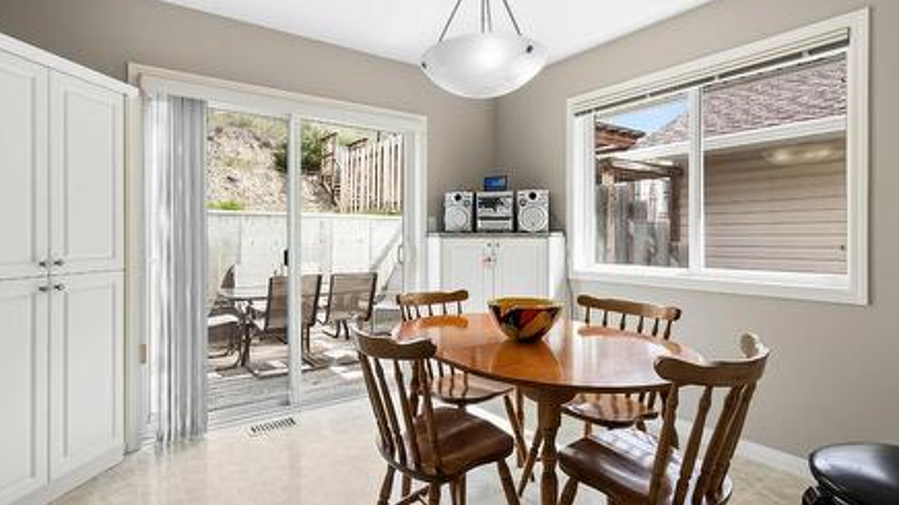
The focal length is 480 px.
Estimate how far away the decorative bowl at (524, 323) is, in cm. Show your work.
Edges: (489, 310), (561, 310)
Actual size ≈ 27.1 cm
Size in pixels = 561 − 489 = 72 px
Distance from the camera = focal length × actual size ÷ size in pixels = 480 × 27.1 ÷ 72 = 180.7 cm
